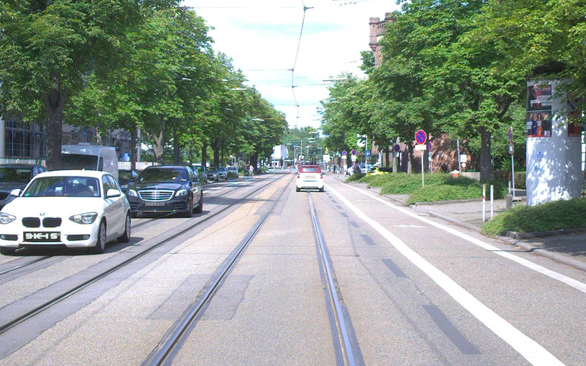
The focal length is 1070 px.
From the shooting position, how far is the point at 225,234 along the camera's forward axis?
2297cm

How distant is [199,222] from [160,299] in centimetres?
1595

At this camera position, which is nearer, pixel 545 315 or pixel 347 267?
pixel 545 315

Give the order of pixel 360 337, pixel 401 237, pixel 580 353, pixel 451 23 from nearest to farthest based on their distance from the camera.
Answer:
pixel 580 353 < pixel 360 337 < pixel 401 237 < pixel 451 23

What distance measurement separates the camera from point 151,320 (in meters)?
10.4

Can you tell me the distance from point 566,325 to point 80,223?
9477mm

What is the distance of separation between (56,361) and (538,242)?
15.0 meters

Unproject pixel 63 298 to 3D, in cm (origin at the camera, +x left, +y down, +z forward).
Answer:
(260, 130, 1211)

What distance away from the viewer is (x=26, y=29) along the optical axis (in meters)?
34.4

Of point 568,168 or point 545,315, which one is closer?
point 545,315

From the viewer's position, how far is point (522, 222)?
2379 cm

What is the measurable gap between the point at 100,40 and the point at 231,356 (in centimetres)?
3538

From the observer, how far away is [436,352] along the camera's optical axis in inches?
343

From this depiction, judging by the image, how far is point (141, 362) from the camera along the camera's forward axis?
8208mm

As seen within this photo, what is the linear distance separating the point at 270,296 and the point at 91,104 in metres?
35.6

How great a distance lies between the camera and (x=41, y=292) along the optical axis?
12640 mm

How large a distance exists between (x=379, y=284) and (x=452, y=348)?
14.9 ft

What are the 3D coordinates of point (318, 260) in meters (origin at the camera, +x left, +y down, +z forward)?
(-0.41, 1.22, 16.90)

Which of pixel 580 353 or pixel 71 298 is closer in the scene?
pixel 580 353

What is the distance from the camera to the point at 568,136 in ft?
97.3

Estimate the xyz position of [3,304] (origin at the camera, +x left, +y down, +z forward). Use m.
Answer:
(3.11, 1.29, 11.50)

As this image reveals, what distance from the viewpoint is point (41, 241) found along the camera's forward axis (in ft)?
57.8

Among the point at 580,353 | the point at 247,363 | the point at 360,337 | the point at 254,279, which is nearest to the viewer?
the point at 247,363
